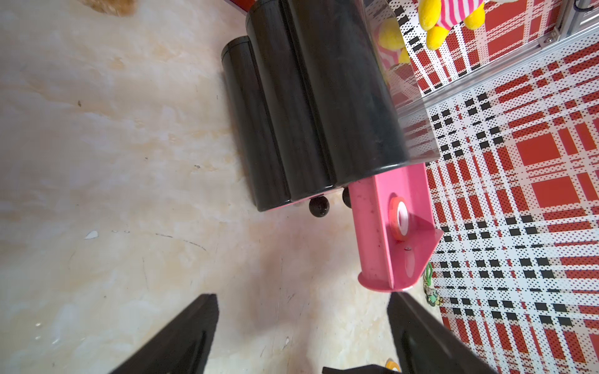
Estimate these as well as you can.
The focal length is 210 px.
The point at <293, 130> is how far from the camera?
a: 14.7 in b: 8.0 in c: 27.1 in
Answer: b
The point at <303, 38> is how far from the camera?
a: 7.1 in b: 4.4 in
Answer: a
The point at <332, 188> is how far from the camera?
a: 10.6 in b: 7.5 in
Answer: b
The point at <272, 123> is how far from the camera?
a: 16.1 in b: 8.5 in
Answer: b
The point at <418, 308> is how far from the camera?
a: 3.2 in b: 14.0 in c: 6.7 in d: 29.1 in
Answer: a
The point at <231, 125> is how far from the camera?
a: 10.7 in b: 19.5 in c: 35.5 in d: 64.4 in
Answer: a
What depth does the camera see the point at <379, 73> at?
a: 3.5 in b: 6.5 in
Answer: b
